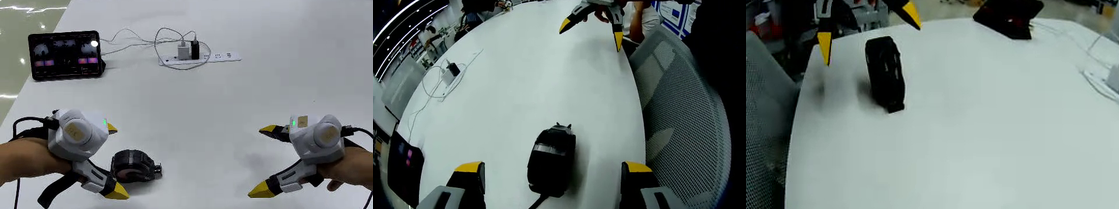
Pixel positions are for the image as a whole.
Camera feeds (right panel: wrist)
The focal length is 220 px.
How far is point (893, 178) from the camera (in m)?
0.207
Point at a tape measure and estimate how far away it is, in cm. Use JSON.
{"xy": [885, 71], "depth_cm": 30.2}
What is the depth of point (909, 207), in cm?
18.4
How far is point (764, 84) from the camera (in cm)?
27.6
